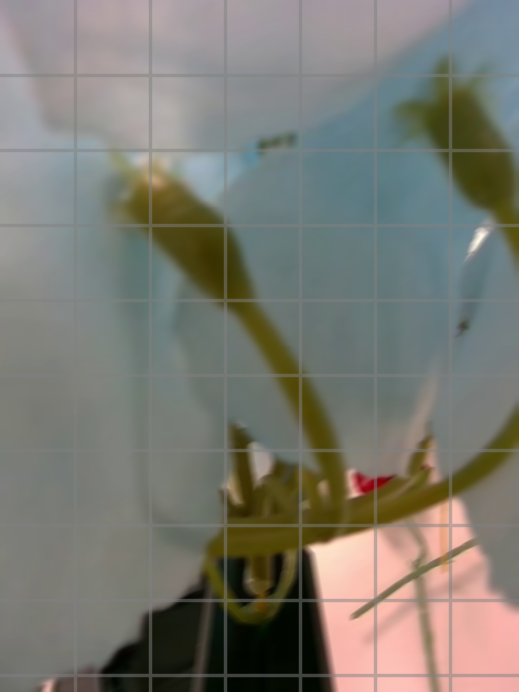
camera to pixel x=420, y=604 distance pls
Roughly 39.5 centimeters.
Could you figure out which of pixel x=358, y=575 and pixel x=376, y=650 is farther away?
My answer is pixel x=358, y=575.
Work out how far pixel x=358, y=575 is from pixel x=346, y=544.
Roughly 4.3 centimeters.
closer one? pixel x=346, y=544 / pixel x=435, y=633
Pixel x=435, y=633 is nearer.
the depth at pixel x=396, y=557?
Close to 44.4 centimeters.
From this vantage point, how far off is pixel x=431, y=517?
44.1 centimeters from the camera.
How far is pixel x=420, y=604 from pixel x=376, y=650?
The distance is about 6.1 centimeters.
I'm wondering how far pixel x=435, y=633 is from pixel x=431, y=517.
I get 10.6 centimeters.
